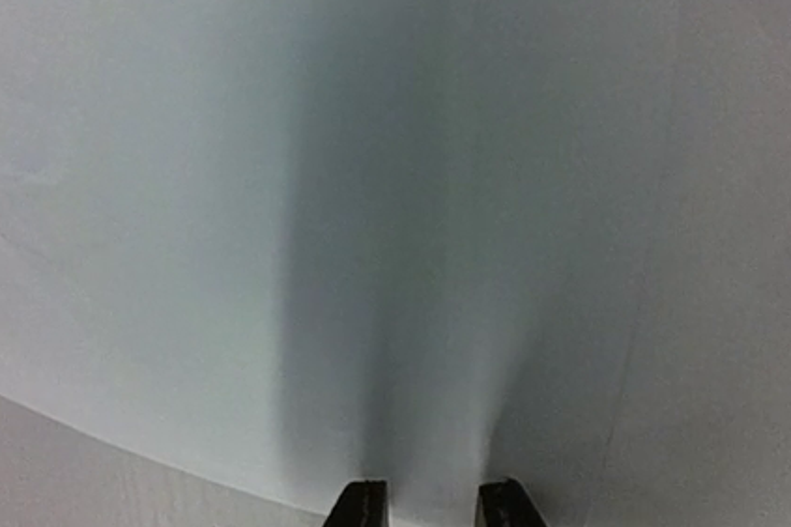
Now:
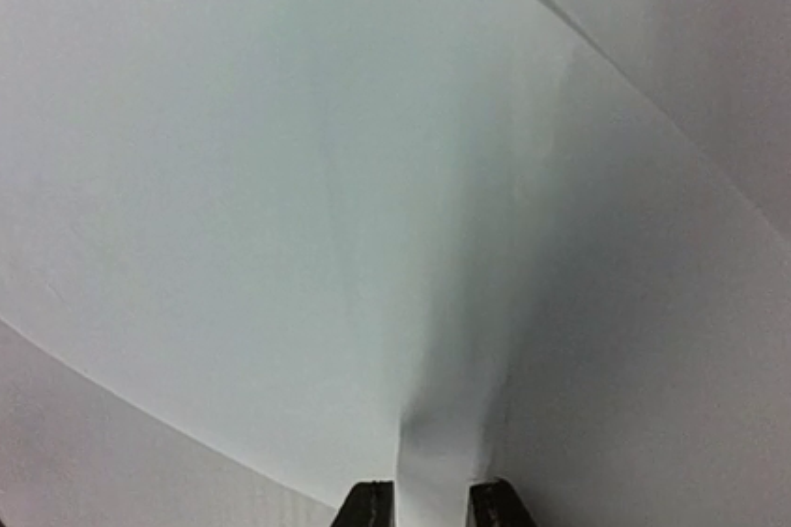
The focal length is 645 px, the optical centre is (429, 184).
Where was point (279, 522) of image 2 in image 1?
[211, 513]
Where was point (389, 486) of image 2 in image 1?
on the gripper
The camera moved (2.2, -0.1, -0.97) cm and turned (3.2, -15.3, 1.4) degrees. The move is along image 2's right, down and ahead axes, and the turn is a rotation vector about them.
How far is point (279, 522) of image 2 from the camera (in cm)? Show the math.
In image 1: (211, 513)
Lens distortion: too large to triangulate
Depth ≈ 12.7 cm
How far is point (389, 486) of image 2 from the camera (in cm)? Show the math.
In image 1: it moves with the camera, so can't triangulate
Depth ≈ 8.9 cm
